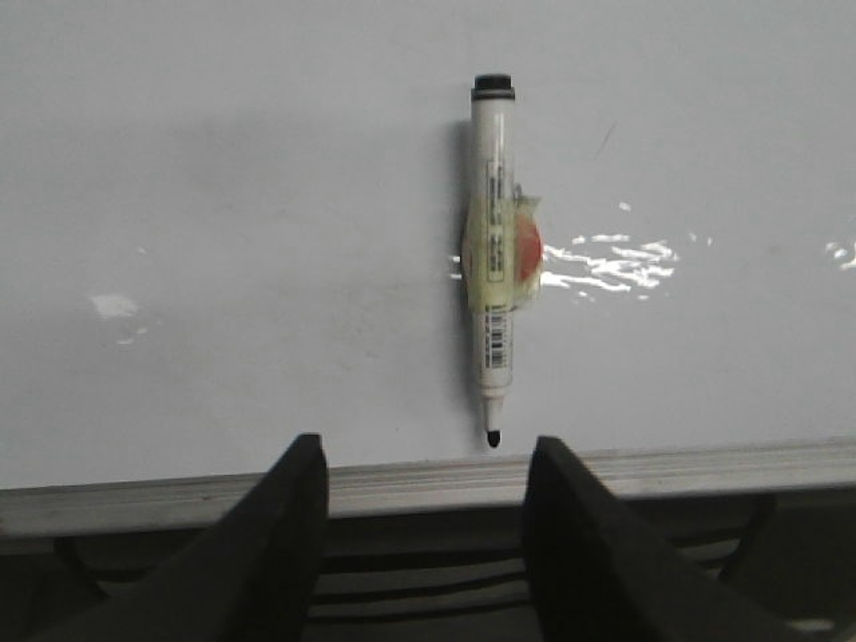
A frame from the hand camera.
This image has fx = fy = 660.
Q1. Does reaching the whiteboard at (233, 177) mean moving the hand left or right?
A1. left

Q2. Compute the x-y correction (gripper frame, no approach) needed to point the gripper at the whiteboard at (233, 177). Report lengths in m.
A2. left 0.071; up 0.026

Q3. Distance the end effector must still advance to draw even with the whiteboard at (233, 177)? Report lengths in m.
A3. 0.153

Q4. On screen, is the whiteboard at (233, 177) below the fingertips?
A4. no

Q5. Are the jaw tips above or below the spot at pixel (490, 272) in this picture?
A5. below

